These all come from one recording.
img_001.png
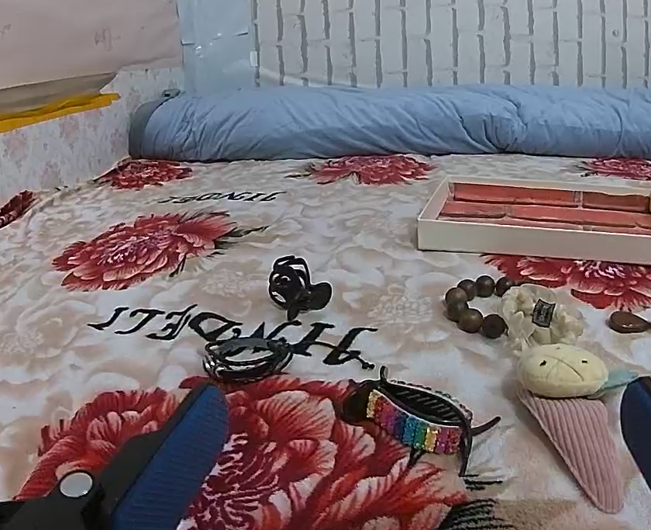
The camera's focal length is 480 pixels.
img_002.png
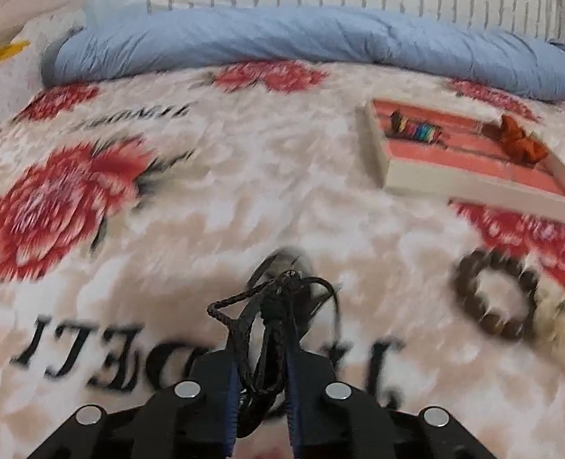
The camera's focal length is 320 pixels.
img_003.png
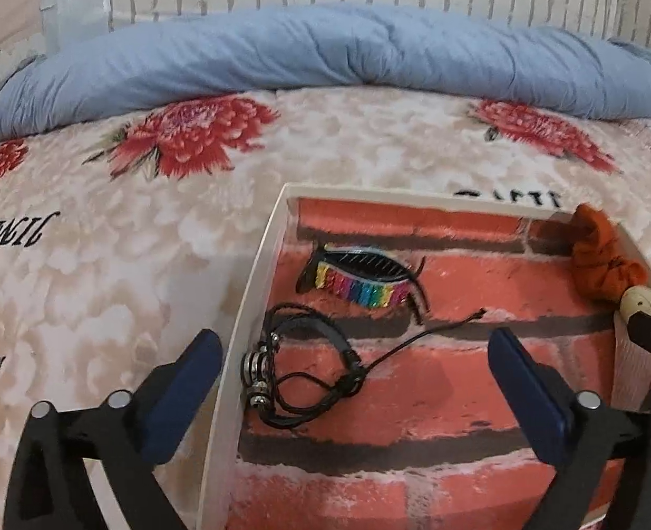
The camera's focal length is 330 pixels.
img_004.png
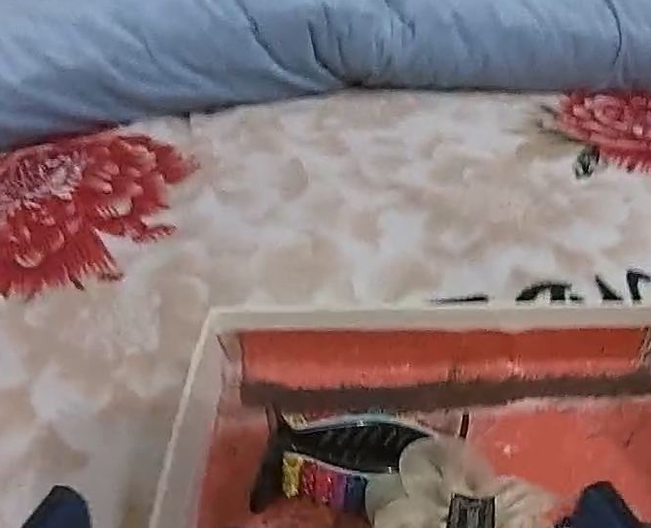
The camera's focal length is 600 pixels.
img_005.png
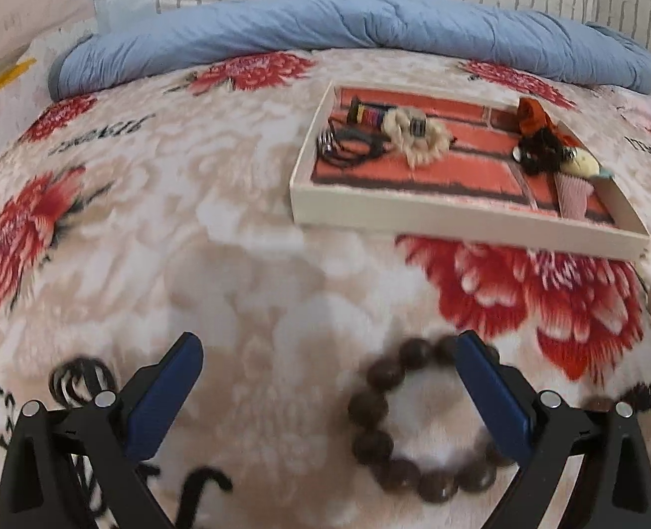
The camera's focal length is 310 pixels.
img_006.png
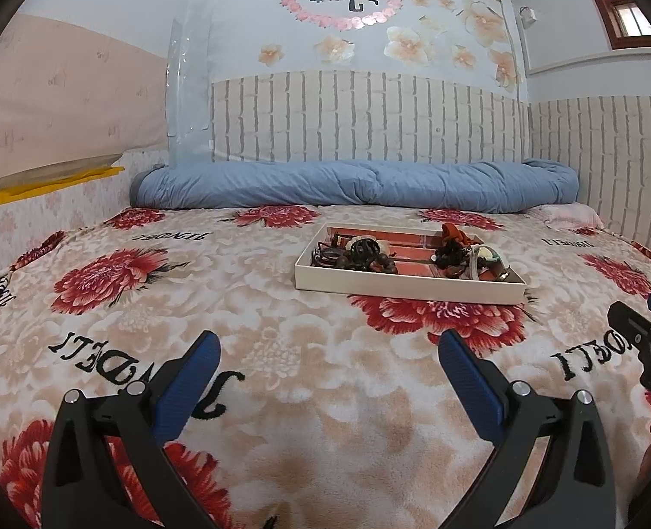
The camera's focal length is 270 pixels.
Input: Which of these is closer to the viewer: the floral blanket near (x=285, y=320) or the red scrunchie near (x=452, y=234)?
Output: The floral blanket
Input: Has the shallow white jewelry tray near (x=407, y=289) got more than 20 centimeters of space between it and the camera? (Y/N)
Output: Y
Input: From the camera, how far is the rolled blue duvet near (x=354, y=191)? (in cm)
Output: Approximately 88.3 centimeters
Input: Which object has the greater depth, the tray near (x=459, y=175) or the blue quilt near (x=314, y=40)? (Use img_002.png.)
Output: The blue quilt
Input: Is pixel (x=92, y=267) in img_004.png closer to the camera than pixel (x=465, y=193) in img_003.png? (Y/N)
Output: N
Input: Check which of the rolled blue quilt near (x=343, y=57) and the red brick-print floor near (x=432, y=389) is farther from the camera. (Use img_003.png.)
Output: The rolled blue quilt
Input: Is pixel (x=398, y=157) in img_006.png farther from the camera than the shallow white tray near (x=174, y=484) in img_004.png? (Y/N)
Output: Y
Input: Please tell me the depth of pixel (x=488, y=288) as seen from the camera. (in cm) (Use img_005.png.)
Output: Approximately 18.2 centimeters
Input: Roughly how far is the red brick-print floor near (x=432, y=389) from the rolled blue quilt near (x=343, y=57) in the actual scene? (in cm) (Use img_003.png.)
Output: Approximately 52.2 centimeters
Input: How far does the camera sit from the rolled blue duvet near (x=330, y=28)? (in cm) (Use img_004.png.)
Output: Approximately 54.4 centimeters
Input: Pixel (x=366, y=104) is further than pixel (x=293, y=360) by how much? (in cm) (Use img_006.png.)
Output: Approximately 89.7 centimeters
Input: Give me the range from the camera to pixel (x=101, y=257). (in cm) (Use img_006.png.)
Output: Approximately 46.2 centimeters
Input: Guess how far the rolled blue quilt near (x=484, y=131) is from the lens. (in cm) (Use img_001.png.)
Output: Approximately 101.5 centimeters
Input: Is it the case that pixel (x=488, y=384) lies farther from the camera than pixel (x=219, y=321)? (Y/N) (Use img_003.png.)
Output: N
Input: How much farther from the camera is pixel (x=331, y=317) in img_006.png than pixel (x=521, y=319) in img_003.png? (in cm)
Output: 10.5 centimeters
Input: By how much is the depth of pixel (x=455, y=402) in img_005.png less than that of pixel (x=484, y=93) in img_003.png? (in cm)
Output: 36.7 centimeters
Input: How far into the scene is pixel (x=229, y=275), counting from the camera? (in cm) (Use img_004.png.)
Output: Approximately 33.6 centimeters
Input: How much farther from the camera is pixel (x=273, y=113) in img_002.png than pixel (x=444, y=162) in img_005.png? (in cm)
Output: 19.2 centimeters
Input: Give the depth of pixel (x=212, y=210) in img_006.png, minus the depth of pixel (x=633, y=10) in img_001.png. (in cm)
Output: -24.4 centimeters
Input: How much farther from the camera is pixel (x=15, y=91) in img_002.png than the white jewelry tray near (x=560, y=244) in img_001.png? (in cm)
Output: 12.0 centimeters
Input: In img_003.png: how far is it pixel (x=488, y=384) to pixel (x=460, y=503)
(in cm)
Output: Approximately 7.3 centimeters
